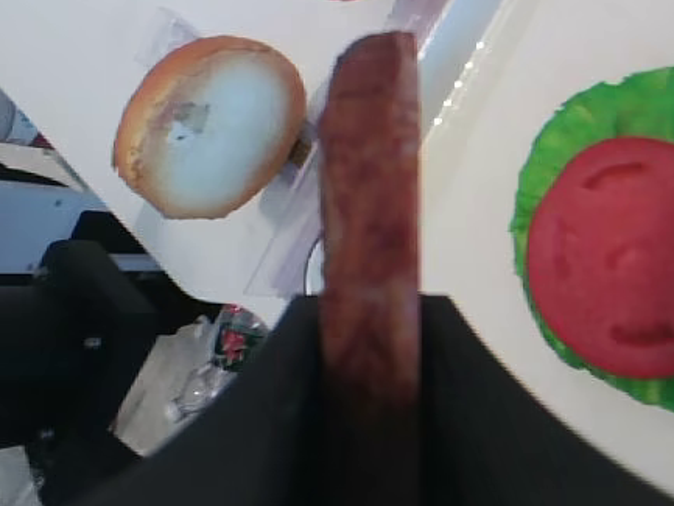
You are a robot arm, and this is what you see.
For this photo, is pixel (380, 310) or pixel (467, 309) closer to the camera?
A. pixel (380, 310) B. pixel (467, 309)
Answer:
A. pixel (380, 310)
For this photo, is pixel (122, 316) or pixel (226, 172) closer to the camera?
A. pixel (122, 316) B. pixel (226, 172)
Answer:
B. pixel (226, 172)
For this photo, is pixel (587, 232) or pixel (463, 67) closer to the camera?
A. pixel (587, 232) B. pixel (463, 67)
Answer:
A. pixel (587, 232)
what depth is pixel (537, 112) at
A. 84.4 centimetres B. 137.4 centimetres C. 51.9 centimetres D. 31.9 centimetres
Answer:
D. 31.9 centimetres
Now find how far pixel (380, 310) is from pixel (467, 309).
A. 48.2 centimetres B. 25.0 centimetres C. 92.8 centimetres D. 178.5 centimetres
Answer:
B. 25.0 centimetres
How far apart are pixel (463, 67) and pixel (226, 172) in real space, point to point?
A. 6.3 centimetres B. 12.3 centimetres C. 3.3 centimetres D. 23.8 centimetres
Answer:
B. 12.3 centimetres
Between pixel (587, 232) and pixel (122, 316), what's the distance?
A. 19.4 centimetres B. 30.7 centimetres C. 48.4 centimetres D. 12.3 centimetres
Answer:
B. 30.7 centimetres
